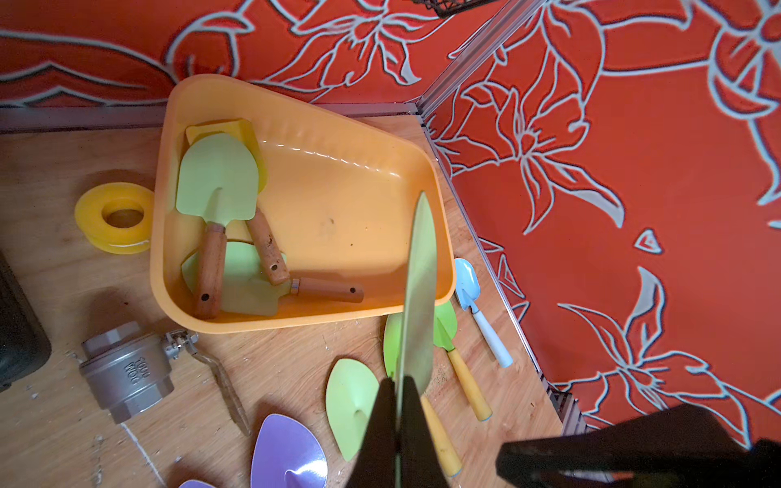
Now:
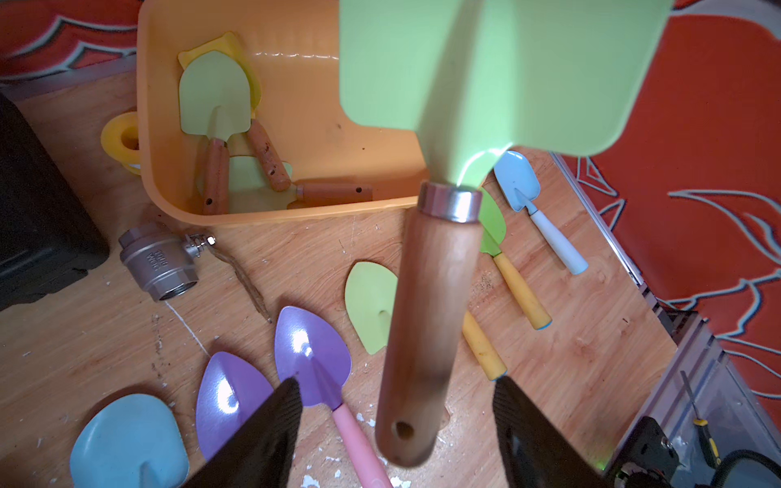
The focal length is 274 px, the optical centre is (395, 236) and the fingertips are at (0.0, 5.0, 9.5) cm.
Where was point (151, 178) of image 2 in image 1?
[161, 278]
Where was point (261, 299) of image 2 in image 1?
[240, 406]
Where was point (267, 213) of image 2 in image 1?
[269, 321]
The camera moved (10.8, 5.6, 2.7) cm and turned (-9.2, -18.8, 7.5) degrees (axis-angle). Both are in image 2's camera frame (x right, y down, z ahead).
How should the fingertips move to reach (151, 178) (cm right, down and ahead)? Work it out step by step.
Same point in image 1: (161, 278)
Lens distortion: small
Without the rotation = (161, 278) rotated by (9.2, 18.8, -7.5) degrees = (291, 249)
Disparity in x = 291 - 151 = 140 px
Pixels from centre = 291 - 395 = -104 px
Depth = (focal length * move right - pixels from centre * move ahead) / disparity = (274 * 10.8 - (-104) * 2.7) / 140 = (2959.2 - (-280.8)) / 140 = 3240 / 140 = 23.1 cm
Right of the camera: about -20.6 cm
Down from the camera: about -4.6 cm
Offset = (right, down, depth) - fingertips = (-20.6, -4.6, 23.1) - (0.0, 5.0, 9.5) = (-20.6, -9.6, 13.6) cm
If I closed now, would that point be between the fingertips? no
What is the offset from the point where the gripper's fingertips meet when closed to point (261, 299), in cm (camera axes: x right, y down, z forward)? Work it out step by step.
Same point in image 1: (240, 406)
Lens distortion: small
Without the rotation = (240, 406) rotated by (9.2, 18.8, -7.5) degrees = (366, 347)
Disparity in x = 366 - 261 = 105 px
Pixels from centre = 366 - 395 = -29 px
Depth = (focal length * move right - pixels from centre * move ahead) / disparity = (274 * 10.8 - (-29) * 2.7) / 105 = (2959.2 - (-78.3)) / 105 = 3037.5 / 105 = 28.9 cm
Right of the camera: about -14.1 cm
Down from the camera: about 6.3 cm
Offset = (right, down, depth) - fingertips = (-14.1, 6.3, 28.9) - (0.0, 5.0, 9.5) = (-14.1, 1.3, 19.4) cm
If I closed now, would that point be between the fingertips? no
